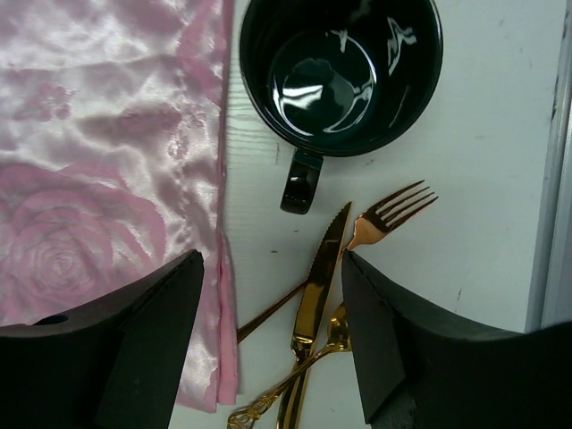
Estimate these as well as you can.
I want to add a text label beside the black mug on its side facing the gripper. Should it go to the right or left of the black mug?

left

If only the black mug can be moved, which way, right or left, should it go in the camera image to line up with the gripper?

left

